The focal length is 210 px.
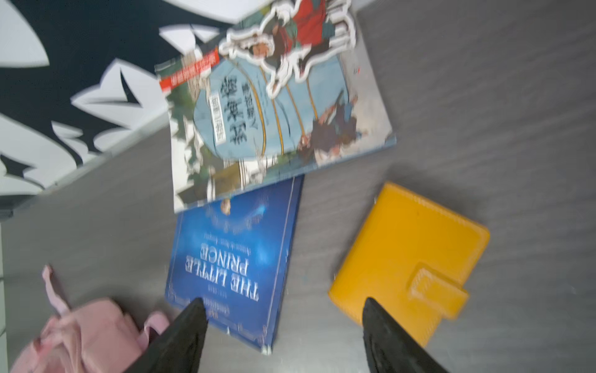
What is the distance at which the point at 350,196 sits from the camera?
201 millimetres

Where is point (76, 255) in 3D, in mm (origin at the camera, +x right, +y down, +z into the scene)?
(-378, 114, 378)

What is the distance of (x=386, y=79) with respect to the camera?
0.636 ft

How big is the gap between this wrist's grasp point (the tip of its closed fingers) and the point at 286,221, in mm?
120

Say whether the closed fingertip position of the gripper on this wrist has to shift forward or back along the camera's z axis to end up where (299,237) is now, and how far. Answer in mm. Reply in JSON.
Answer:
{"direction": "forward", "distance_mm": 123}

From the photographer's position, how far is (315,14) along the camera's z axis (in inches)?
8.10

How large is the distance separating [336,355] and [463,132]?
21.4cm

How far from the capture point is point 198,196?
0.229 m

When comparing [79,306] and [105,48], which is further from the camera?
[79,306]

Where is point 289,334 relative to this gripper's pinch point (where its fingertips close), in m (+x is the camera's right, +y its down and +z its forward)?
(0.005, 0.091, 0.121)

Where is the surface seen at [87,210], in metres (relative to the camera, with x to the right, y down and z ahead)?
(-0.354, 0.037, 0.372)

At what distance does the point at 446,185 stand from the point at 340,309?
13.8 centimetres

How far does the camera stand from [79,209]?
381 mm

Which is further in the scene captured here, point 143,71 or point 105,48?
point 143,71

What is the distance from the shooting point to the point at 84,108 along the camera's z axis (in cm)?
29.2

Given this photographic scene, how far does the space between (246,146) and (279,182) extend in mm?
51

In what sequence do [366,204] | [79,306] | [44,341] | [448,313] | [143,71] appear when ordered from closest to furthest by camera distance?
[448,313]
[366,204]
[143,71]
[44,341]
[79,306]

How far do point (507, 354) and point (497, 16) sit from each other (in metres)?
0.239

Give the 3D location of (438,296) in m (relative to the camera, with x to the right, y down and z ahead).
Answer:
(0.110, 0.073, 0.150)

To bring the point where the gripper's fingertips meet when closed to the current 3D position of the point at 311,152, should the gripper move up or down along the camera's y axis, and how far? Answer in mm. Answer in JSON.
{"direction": "up", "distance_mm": 83}

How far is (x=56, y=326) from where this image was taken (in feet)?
1.051

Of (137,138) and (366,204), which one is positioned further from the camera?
(137,138)

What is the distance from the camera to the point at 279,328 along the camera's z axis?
0.220m

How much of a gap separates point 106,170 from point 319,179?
0.368 meters

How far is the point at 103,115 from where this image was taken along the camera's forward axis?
313 mm

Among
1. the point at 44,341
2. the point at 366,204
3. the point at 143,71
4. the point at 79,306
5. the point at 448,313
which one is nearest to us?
the point at 448,313

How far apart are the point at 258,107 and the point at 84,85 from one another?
22.5 cm
